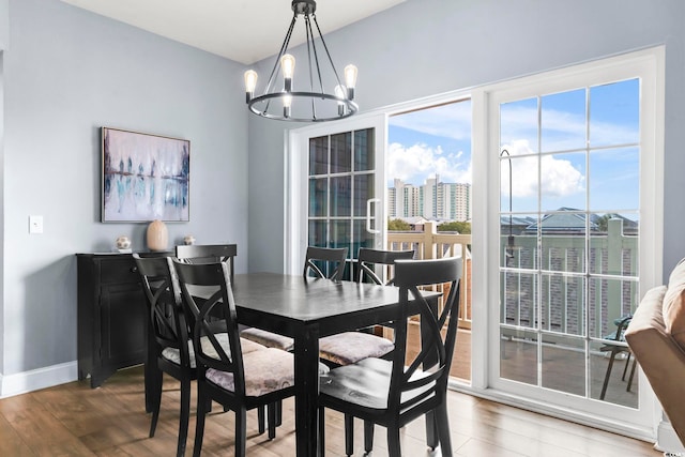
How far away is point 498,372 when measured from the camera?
294cm

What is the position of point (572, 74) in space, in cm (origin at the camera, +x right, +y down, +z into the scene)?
(133, -90, 262)

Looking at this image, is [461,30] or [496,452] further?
[461,30]

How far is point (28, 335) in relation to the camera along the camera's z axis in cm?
315

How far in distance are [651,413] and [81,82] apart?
424cm

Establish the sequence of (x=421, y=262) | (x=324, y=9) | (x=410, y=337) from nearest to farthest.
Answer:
(x=421, y=262) < (x=324, y=9) < (x=410, y=337)

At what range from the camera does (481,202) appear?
2939 millimetres

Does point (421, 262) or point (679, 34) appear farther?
point (679, 34)

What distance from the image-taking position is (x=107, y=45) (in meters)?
3.53

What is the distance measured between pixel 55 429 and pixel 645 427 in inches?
125

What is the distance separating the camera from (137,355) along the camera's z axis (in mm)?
3371

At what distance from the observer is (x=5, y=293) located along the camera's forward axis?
3.05 meters

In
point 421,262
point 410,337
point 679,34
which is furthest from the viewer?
point 410,337

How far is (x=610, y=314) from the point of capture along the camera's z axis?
2.53 metres

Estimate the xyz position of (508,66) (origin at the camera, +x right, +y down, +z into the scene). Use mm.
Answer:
(1029, -1000, 2795)

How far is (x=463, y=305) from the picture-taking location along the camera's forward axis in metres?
4.95

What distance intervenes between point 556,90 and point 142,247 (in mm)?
3273

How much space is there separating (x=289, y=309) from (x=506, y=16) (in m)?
2.26

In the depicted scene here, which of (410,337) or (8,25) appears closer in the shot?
(8,25)

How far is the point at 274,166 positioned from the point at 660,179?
3042 millimetres

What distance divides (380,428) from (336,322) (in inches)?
40.3

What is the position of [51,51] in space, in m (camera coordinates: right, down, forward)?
(-2.08, -1.26, 3.23)

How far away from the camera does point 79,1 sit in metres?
3.29
